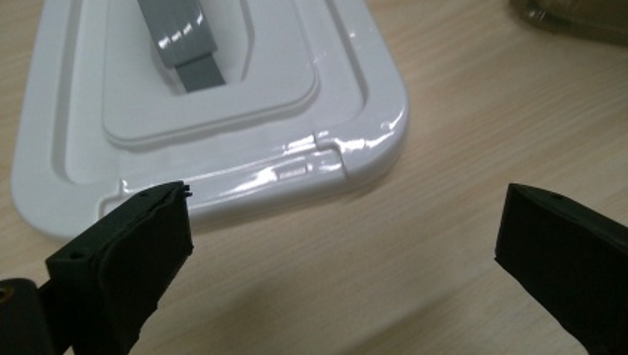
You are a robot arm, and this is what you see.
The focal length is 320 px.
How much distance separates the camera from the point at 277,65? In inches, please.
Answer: Looks like 6.0 inches.
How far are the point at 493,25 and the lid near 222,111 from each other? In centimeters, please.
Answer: Straight line: 15.1 centimeters.
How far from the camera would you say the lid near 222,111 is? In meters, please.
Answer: The camera is 0.141 meters from the lid near 222,111.
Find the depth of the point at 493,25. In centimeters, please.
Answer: Around 17.2 centimeters.
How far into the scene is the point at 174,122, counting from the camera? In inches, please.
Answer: Around 5.5 inches.
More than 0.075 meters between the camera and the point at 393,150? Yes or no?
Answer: Yes
